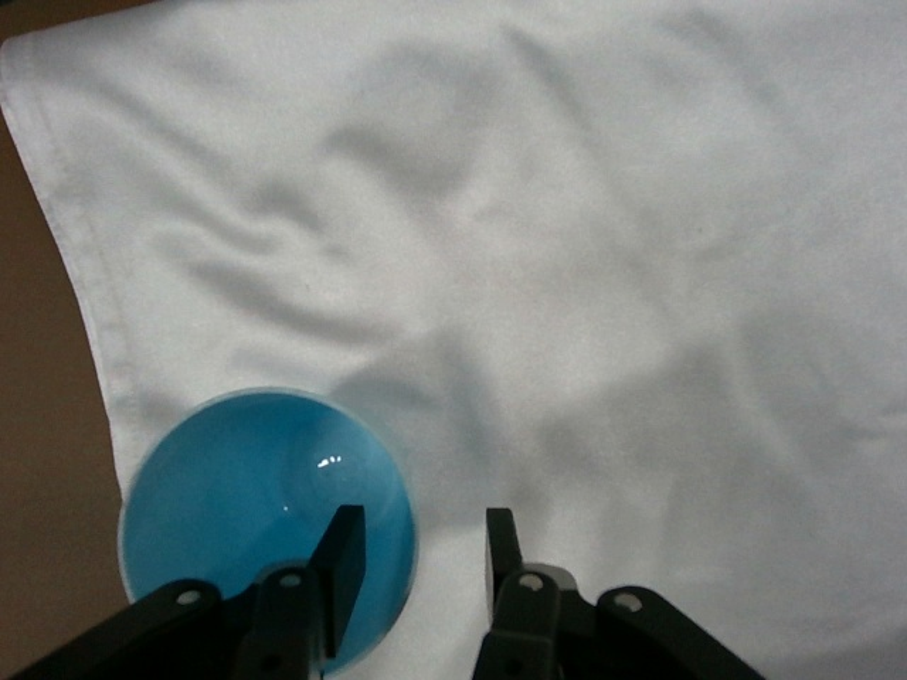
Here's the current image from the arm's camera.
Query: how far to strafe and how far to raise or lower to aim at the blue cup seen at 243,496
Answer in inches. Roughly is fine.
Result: left by 3 and up by 0
